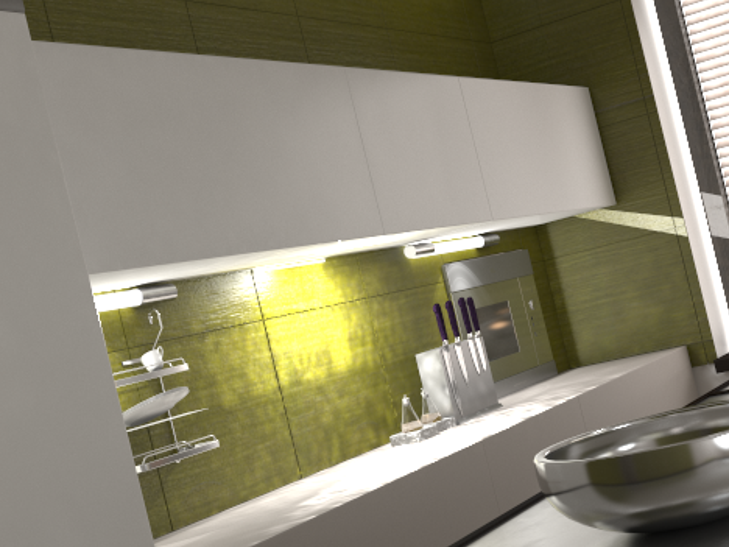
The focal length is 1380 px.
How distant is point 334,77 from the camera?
134 inches

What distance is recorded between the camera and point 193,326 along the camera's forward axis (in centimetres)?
327

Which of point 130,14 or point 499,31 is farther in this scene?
point 499,31

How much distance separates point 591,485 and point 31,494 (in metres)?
1.00

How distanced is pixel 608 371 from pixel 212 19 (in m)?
1.78

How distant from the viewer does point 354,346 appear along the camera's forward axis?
3.84m

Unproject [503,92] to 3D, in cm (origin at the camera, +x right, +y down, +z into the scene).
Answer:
(43, -56, 427)

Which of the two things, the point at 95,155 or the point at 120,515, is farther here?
the point at 95,155

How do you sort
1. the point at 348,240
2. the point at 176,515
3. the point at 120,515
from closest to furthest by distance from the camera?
1. the point at 120,515
2. the point at 176,515
3. the point at 348,240

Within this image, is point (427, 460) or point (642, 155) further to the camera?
point (642, 155)

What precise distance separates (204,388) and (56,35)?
86 cm

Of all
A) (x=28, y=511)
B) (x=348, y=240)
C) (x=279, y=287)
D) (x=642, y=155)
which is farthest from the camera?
(x=642, y=155)

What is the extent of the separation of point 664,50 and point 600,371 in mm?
1276

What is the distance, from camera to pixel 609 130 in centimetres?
492

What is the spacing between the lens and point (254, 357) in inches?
136

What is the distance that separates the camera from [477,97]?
4098mm

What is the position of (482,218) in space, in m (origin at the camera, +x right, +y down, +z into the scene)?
(0.34, -0.16, 3.94)

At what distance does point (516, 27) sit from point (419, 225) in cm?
170

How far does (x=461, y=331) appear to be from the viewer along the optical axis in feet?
14.4

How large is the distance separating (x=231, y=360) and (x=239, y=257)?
0.43m

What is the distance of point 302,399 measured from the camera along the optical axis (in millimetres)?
3578

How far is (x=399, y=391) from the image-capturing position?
4.00 m

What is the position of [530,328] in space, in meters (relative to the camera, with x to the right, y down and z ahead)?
(0.58, 0.19, 4.83)
